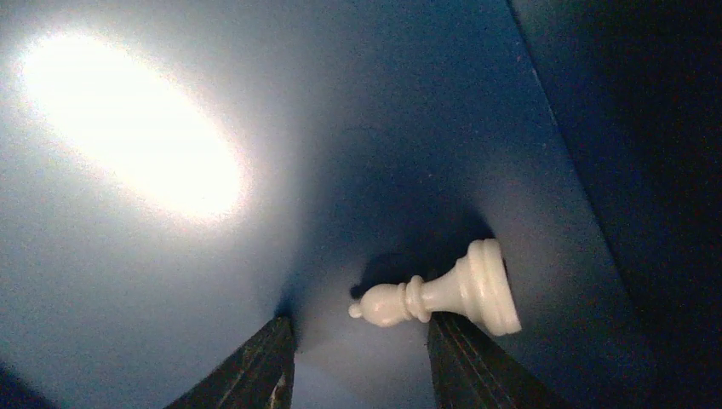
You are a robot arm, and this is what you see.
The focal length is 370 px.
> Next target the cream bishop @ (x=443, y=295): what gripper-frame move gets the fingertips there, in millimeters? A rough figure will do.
Right by 16 millimeters; up by 19 millimeters; back by 6 millimeters
